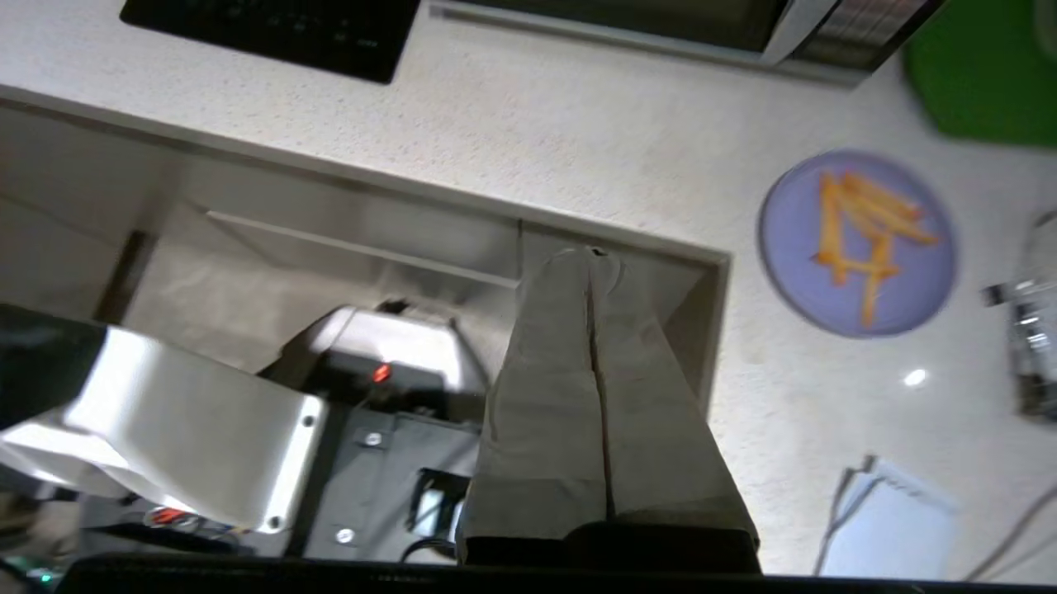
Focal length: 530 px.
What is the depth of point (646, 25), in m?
0.556
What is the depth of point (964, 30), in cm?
62.4
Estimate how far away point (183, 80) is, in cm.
57.2
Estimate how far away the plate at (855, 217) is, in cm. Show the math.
Real size: about 20.3 cm
Opposite edges: (851, 151), (864, 337)
Size in pixels = sqrt((864 - 851)^2 + (337 - 151)^2) = 186 px
Distance = focal length * real size / size in pixels = 530 * 20.3 / 186 = 57.8 cm
